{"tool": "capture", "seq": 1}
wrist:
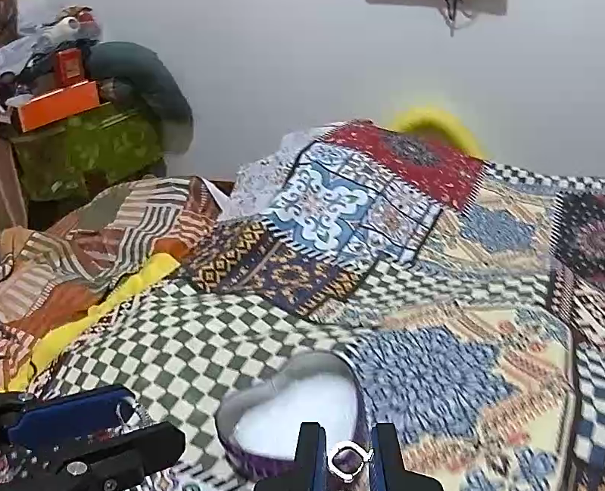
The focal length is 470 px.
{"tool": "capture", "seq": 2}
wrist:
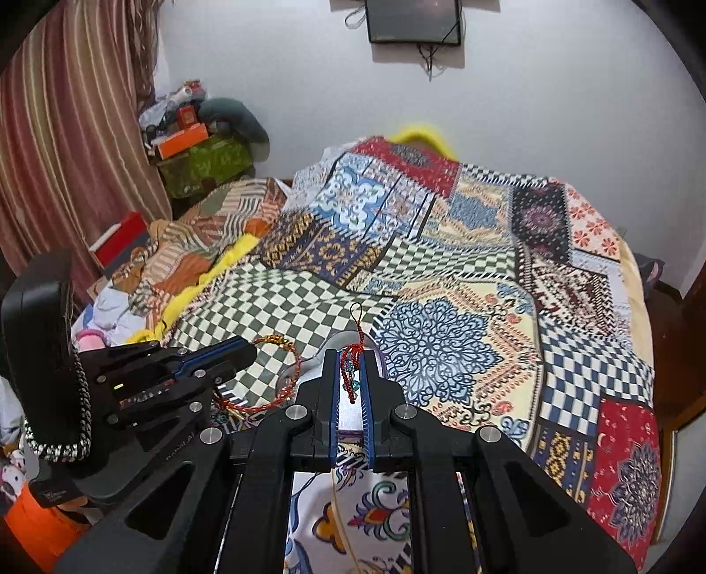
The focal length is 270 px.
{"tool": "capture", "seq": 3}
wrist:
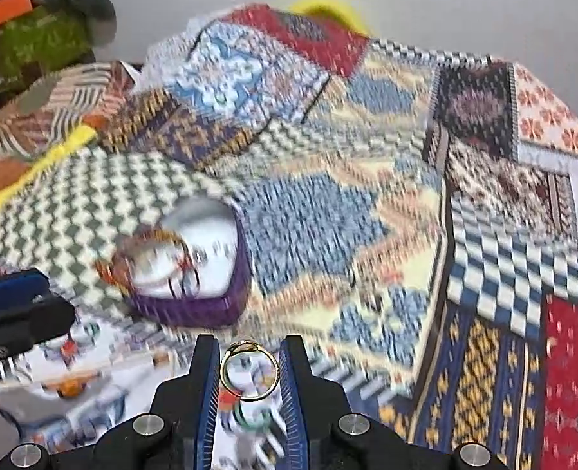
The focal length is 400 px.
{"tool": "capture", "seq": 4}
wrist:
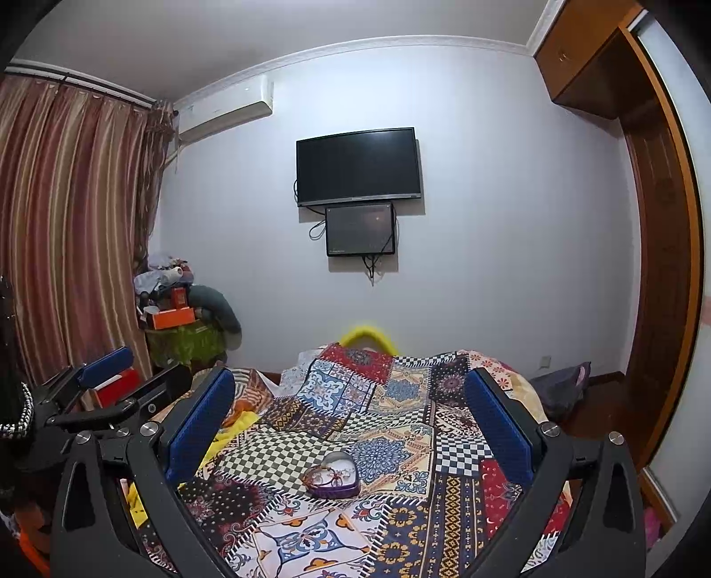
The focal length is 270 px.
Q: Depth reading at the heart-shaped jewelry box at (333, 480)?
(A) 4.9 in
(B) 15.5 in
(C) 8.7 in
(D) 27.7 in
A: (B) 15.5 in
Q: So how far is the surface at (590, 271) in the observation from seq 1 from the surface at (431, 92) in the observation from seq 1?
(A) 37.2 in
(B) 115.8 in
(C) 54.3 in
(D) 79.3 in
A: (A) 37.2 in
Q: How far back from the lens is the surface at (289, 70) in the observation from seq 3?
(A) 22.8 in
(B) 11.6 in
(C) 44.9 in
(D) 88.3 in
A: (A) 22.8 in
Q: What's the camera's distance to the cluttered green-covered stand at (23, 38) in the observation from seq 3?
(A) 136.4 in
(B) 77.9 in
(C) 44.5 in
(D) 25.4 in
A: (C) 44.5 in
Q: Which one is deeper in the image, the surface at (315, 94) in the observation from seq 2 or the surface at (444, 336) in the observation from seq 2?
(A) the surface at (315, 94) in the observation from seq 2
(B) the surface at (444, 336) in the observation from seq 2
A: (A) the surface at (315, 94) in the observation from seq 2
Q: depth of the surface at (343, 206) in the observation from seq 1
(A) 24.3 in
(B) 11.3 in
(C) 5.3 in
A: (A) 24.3 in
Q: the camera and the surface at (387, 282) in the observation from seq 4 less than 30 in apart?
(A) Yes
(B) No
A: (B) No
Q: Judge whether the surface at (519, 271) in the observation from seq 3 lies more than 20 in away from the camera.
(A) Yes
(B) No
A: (B) No
